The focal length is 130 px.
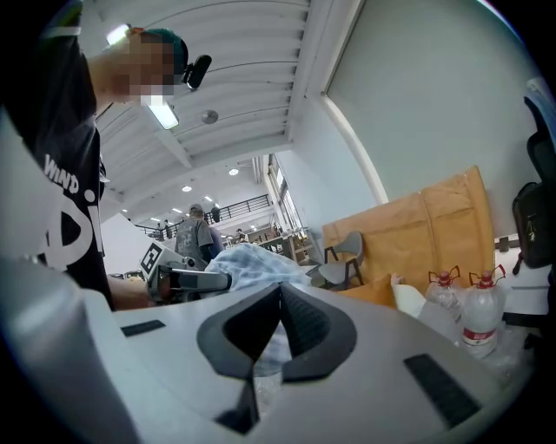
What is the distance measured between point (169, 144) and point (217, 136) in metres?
0.77

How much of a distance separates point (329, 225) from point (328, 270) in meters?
0.74

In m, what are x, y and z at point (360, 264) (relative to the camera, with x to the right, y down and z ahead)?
(0.812, 0.447, 1.163)

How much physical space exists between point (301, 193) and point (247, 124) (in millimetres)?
1706

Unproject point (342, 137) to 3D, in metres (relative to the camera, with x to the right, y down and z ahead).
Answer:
(0.670, -0.874, 1.176)

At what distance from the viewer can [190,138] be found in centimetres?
162.6

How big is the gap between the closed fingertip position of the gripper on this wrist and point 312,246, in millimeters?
2309

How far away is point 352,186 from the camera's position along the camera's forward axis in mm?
1307

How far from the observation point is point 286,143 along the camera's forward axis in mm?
2309

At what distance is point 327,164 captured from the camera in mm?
1596

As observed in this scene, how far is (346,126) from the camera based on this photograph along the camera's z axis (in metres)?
1.20

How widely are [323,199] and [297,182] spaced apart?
102.4 centimetres

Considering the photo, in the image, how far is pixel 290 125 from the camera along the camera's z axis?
6.424 ft

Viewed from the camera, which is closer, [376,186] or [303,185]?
[376,186]

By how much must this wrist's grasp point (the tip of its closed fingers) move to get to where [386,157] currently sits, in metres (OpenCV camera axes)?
(1.002, -0.637, 0.849)

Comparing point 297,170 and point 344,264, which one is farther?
point 297,170

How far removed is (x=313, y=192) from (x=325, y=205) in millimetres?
397

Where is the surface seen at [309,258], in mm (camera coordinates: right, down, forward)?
(741, 957, 3088)

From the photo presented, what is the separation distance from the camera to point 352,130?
3.918ft

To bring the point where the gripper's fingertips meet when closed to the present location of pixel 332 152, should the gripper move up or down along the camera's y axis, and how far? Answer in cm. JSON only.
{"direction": "up", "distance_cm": 87.8}

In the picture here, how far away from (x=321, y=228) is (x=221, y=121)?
2345mm

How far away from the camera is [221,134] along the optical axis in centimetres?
184.9

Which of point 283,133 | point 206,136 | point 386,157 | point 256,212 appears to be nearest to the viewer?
point 386,157

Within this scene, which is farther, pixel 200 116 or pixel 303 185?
pixel 303 185

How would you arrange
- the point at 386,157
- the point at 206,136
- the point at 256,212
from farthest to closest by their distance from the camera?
the point at 256,212
the point at 206,136
the point at 386,157

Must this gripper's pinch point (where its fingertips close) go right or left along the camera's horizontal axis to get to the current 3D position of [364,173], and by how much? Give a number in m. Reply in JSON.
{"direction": "right", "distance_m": 0.833}

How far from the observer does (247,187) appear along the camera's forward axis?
4400mm
